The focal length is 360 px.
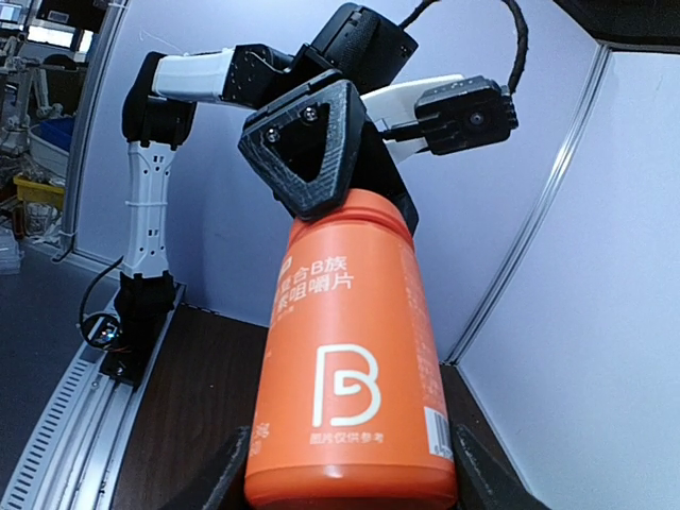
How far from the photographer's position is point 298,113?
16.3 centimetres

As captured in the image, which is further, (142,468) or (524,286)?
(524,286)

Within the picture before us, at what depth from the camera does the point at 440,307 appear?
0.892m

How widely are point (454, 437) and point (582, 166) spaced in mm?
877

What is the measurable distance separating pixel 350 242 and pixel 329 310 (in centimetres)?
2.8

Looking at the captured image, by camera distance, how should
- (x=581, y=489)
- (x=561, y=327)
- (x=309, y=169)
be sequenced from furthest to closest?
(x=561, y=327), (x=581, y=489), (x=309, y=169)

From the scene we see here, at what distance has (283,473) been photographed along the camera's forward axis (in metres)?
0.065

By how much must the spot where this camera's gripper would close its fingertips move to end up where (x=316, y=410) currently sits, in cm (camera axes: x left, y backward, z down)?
(0.8, 1.9, -2.0)

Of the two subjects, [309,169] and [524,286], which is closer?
[309,169]

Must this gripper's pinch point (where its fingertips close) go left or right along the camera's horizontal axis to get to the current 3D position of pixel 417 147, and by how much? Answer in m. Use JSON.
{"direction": "right", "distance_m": 0.042}

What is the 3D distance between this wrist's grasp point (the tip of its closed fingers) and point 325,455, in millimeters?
30

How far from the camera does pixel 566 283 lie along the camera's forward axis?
691mm

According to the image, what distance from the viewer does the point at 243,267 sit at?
748 millimetres

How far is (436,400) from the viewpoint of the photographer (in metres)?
0.083

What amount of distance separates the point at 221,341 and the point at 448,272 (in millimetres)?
542

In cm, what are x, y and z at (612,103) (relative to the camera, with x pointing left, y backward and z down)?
(-64.3, -65.0, -35.7)

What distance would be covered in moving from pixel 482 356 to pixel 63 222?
105.3cm

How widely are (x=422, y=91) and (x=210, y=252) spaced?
63.5 centimetres

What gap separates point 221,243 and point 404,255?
0.663 m

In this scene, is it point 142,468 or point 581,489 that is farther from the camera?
point 581,489

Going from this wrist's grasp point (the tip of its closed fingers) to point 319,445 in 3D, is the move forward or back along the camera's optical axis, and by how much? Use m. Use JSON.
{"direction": "back", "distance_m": 0.025}

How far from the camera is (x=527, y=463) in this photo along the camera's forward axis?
0.603 metres

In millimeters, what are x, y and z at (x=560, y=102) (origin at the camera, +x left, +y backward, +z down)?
(-523, -717, -364)

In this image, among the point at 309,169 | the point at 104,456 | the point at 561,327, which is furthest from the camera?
the point at 561,327

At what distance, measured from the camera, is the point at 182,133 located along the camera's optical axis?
0.452m

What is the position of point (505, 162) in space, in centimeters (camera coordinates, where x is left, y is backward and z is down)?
(-36.9, -75.9, -20.8)

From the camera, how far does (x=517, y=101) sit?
70.1 cm
